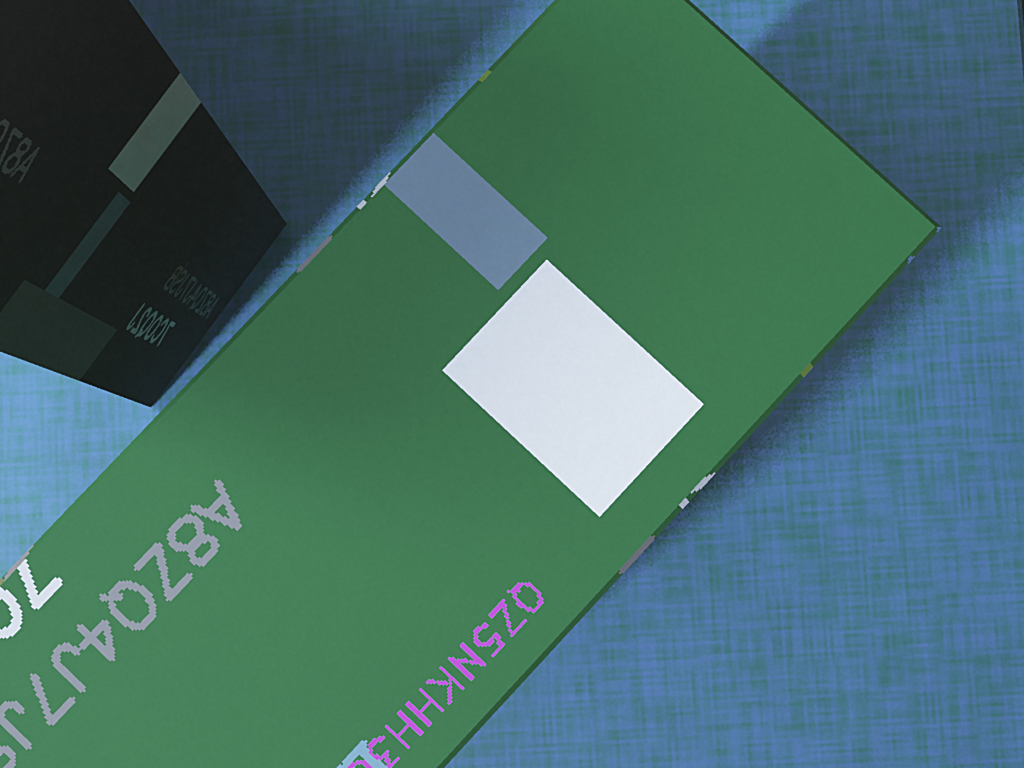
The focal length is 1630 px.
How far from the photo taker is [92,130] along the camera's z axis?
28.2 cm

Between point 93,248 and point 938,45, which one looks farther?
point 938,45

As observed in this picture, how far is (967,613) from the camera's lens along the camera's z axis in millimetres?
436

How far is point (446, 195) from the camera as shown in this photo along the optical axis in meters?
0.23

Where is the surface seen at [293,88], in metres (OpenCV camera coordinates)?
(-0.060, -0.081, 0.450)

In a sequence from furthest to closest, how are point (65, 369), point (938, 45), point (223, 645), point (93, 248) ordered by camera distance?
point (938, 45) → point (65, 369) → point (93, 248) → point (223, 645)

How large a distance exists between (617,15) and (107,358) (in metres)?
0.19

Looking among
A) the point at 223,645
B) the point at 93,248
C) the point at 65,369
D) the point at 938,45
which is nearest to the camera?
the point at 223,645

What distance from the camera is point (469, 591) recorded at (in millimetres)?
222

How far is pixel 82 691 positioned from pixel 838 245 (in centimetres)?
12.0

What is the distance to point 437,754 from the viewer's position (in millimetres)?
220

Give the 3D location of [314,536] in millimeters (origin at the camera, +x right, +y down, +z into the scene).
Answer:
(-27, 21, 223)

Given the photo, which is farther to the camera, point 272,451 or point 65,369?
point 65,369

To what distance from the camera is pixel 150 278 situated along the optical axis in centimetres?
36.6

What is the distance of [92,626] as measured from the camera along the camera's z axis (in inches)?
8.73

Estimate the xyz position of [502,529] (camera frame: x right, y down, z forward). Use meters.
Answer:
(-0.001, 0.020, 0.223)

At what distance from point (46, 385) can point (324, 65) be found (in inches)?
4.56

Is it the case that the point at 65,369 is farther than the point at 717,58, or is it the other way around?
the point at 65,369

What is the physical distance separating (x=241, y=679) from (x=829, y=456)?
0.826 feet

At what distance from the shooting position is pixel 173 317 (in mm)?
403

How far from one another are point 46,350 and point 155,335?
0.07m

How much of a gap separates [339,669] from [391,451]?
3.0 centimetres

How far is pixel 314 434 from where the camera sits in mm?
224
